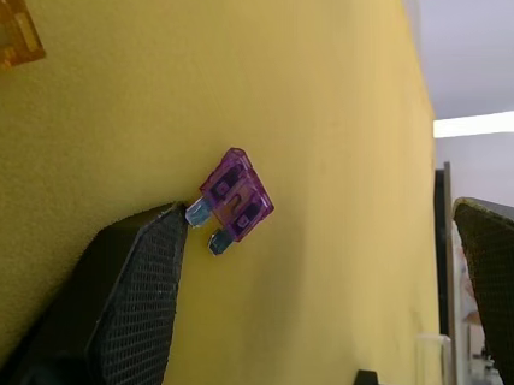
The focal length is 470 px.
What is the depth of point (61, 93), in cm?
7.1
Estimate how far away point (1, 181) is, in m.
0.06
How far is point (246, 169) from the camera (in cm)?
10.8
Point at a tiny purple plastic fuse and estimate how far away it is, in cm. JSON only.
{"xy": [237, 201], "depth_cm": 10.6}
